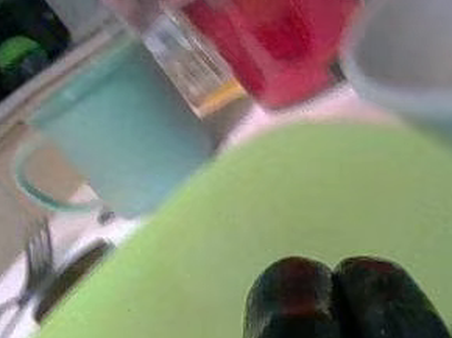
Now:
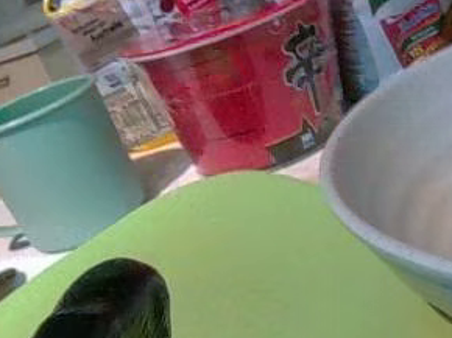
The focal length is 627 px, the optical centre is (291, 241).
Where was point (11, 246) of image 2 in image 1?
[98, 220]
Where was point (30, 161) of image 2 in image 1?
[92, 130]
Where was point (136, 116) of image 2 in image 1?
[195, 68]
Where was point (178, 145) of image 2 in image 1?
[238, 87]
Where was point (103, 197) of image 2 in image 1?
[170, 152]
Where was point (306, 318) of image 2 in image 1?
[376, 225]
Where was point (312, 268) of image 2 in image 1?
[377, 172]
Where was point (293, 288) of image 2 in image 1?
[360, 198]
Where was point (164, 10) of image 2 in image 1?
out of view
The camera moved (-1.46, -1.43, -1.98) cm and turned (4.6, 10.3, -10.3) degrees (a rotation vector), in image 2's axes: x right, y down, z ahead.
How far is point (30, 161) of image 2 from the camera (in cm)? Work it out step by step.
Same point in image 1: (92, 130)
Lens distortion: small
Corrected for the turn = (92, 130) rotated by (-4.6, -10.3, 10.3) degrees = (-16, 129)
Shift in x = -16 - 30 = -46 px
Pixels from centre = -16 - 291 = -307 px
Depth = (focal length * move right - pixels from centre * move ahead) / shift = (627 * (-1.46) - (-307) * (-1.98)) / (-46) = (-915.42 - 607.86) / (-46) = -1523.28 / (-46) = 33.1 cm
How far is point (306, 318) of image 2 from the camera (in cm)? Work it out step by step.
Same point in image 1: (376, 225)
Lens distortion: small
Corrected for the turn = (376, 225) rotated by (-4.6, -10.3, 10.3) degrees = (260, 280)
Shift in x = 260 - 306 = -46 px
Pixels from centre = 260 - 291 = -31 px
Depth = (focal length * move right - pixels from centre * move ahead) / shift = (627 * (-1.46) - (-31) * (-1.98)) / (-46) = (-915.42 - 61.38) / (-46) = -976.8 / (-46) = 21.2 cm
